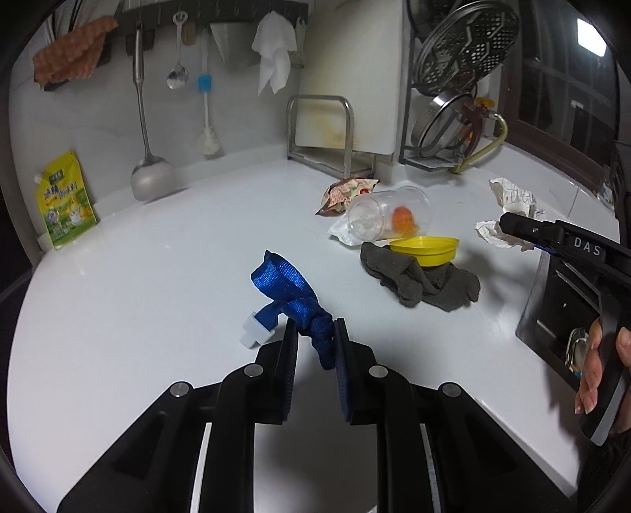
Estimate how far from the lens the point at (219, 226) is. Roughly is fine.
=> 32 cm
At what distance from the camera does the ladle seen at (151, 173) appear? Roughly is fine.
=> 35 cm
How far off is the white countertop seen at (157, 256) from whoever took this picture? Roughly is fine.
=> 27 cm
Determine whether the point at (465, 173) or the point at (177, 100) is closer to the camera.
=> The point at (177, 100)
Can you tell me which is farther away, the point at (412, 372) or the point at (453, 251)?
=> The point at (453, 251)
